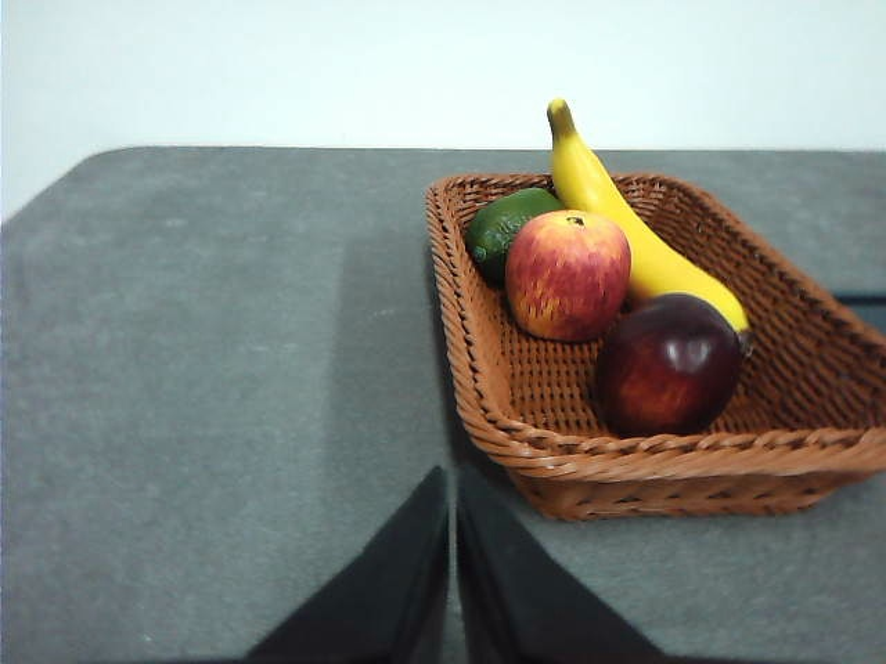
Please check if the fingers are aligned to the brown wicker basket near (651, 458) within 38 millimetres. (yes/no)
Answer:
No.
What's the lateral misalignment of the red-orange fruit near (568, 274) relative to the jaws? No need to be exact.
Answer:
Looks like 59 millimetres to the right.
left or right for the single plum near (667, 363)
Answer:
The answer is right.
